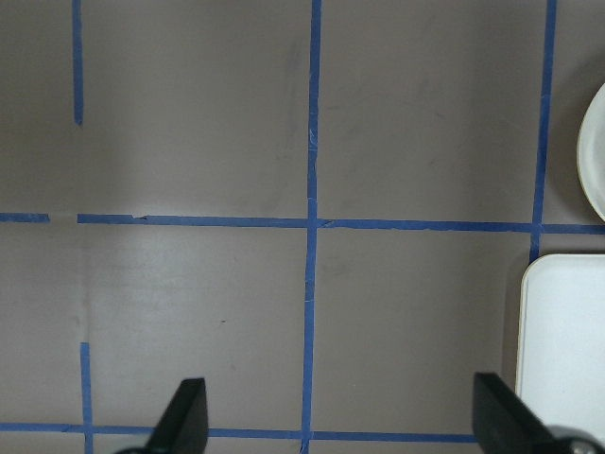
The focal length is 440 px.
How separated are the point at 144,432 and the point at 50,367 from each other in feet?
0.414

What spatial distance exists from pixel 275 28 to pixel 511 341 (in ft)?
1.357

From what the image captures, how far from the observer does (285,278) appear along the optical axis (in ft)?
1.545

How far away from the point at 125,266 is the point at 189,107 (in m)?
0.182

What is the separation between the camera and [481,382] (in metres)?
0.139

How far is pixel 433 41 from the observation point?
0.440 metres

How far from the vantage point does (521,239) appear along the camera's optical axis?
46.4 centimetres

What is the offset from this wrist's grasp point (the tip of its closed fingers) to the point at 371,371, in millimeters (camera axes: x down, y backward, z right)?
(99, -323, 62)

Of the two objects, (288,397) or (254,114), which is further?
(288,397)

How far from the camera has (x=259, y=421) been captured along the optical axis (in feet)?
1.611

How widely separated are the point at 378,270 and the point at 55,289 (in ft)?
1.144

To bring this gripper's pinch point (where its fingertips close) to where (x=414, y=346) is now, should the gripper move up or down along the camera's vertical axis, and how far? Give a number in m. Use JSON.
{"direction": "down", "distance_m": 0.071}

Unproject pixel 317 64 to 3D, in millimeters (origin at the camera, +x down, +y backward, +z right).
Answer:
(-165, -443, 14)

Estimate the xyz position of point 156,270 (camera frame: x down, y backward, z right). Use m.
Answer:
(0.044, -0.470, -0.158)

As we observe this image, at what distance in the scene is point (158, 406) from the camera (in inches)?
19.25

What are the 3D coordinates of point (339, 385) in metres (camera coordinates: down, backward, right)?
(0.174, -0.485, 0.040)

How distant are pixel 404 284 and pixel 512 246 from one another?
0.121m

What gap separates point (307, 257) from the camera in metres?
0.468

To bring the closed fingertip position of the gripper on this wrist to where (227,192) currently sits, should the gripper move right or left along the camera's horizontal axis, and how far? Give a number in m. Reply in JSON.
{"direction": "left", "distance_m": 0.092}

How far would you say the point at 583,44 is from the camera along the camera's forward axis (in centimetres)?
43.9

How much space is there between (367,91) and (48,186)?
0.346 m

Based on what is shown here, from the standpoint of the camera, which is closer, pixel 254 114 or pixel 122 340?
pixel 254 114

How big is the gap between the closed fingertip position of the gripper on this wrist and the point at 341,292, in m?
0.313

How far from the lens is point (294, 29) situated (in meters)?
0.439

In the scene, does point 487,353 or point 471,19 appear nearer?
point 471,19
